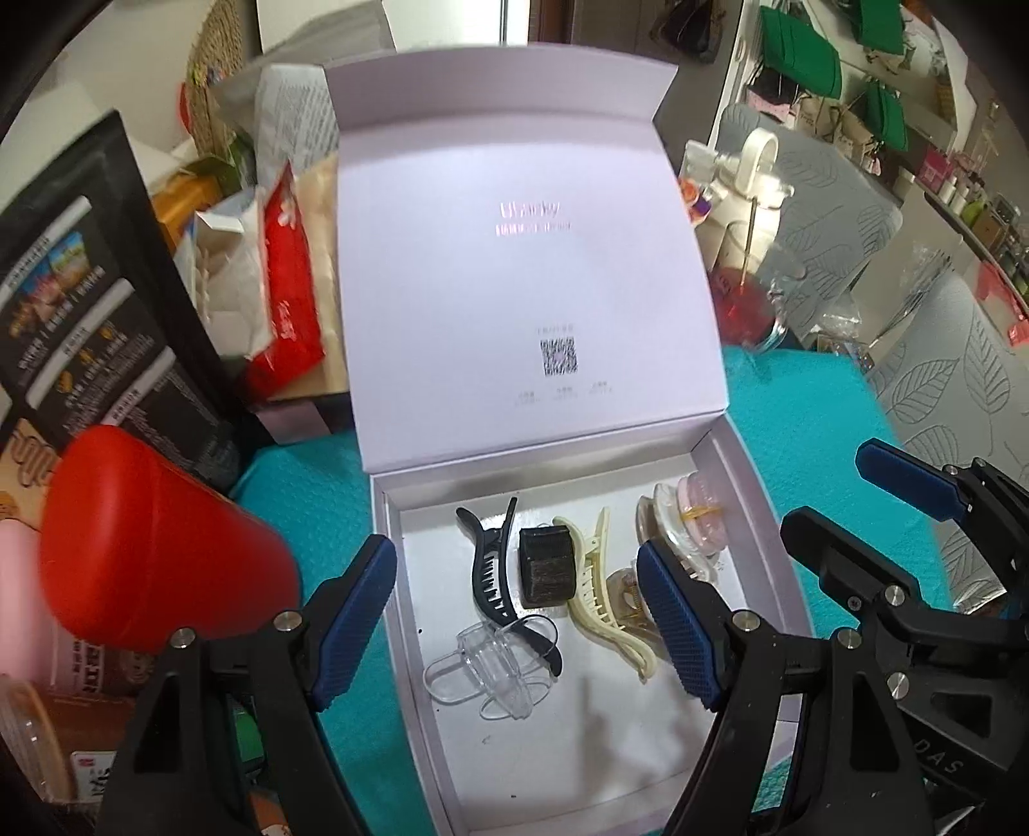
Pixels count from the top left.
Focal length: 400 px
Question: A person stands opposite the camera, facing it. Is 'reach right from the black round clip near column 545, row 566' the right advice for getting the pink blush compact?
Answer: no

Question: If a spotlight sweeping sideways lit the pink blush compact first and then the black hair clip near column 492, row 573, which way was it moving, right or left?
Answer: left

